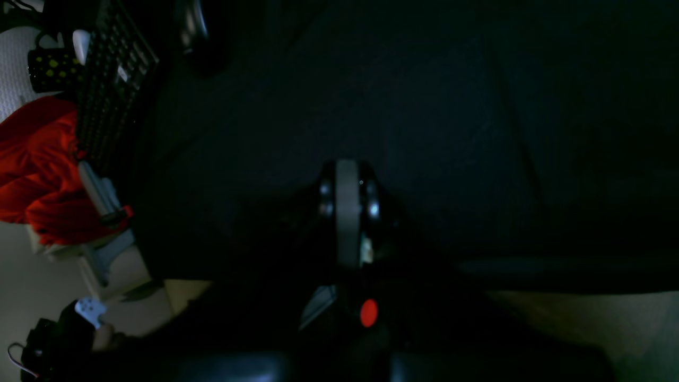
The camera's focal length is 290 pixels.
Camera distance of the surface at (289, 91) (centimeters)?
Around 27.4 cm.
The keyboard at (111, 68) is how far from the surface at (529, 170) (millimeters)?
Approximately 577 mm.
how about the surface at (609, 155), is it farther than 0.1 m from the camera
yes
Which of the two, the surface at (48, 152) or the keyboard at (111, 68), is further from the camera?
I think the surface at (48, 152).
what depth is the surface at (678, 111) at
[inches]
Depth: 4.8 in.
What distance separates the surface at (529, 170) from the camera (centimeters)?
16.4 cm.
